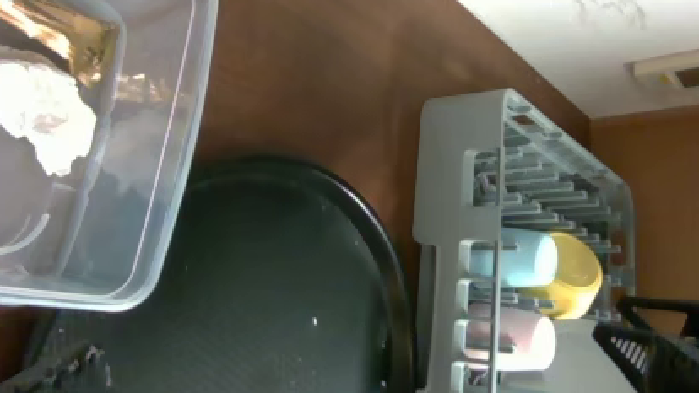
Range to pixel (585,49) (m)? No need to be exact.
Roughly 0.80 meters.
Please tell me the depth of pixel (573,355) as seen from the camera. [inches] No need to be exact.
Roughly 26 inches.
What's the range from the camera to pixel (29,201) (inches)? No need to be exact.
Approximately 13 inches.
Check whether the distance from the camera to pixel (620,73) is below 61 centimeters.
No.
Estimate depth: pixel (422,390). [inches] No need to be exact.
Looks like 22 inches.
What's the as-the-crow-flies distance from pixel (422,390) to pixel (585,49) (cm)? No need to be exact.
56 centimeters or so.
